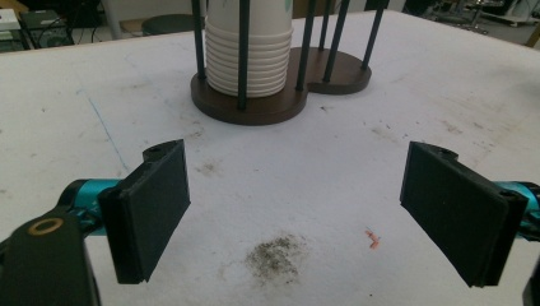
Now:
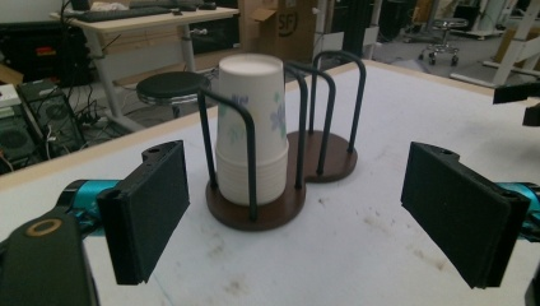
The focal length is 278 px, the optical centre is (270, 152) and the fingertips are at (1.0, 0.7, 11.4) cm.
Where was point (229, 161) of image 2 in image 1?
[219, 31]
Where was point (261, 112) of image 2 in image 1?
out of view
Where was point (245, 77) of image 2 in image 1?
out of view
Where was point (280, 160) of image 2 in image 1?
[280, 40]
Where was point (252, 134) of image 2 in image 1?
out of view
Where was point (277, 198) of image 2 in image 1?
[272, 94]
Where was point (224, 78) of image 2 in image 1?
out of view
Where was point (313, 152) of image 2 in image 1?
[321, 65]
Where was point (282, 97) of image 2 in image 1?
out of view
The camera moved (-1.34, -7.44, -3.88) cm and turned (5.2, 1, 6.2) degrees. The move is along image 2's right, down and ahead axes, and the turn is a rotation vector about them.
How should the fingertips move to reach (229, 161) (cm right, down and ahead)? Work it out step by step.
Same point in image 1: (219, 31)
Lens distortion: small
Corrected for the turn = (219, 31) rotated by (-5.2, -1, -6.2) degrees = (205, 66)
Shift in y = 66 − 161 = -95 px
Pixels from centre = 66 − 152 = -86 px
Depth = (focal length × move down − pixels from centre × move ahead) ÷ shift = (278 × (-7.44) − (-86) × (-3.88)) ÷ (-95) = (-2068.32 − 333.68) ÷ (-95) = -2402 ÷ (-95) = 25.3 cm
Right of the camera = (x − centre x) × depth ÷ focal length = (229 − 270) × 25.3 ÷ 278 = -3.7 cm
Down from the camera = (y − centre y) × depth ÷ focal length = (161 − 152) × 25.3 ÷ 278 = 0.8 cm
Offset = (right, down, depth) − fingertips = (-3.7, 0.8, 25.3) − (1.0, 0.7, 11.4) = (-4.7, 0.1, 13.9) cm
If I closed now, would that point be between the fingertips? no
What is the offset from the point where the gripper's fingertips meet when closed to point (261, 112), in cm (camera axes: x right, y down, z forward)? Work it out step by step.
Same point in image 1: out of view, so can't triangulate
Depth ≈ 22.5 cm
Right of the camera = (x − centre x) × depth ÷ focal length = (261 − 270) × 22.5 ÷ 278 = -0.7 cm
Down from the camera = (y − centre y) × depth ÷ focal length = (112 − 152) × 22.5 ÷ 278 = -3.2 cm
Offset = (right, down, depth) − fingertips = (-0.7, -3.2, 22.5) − (1.0, 0.7, 11.4) = (-1.7, -3.9, 11.1) cm
If I closed now, would that point be between the fingertips? no
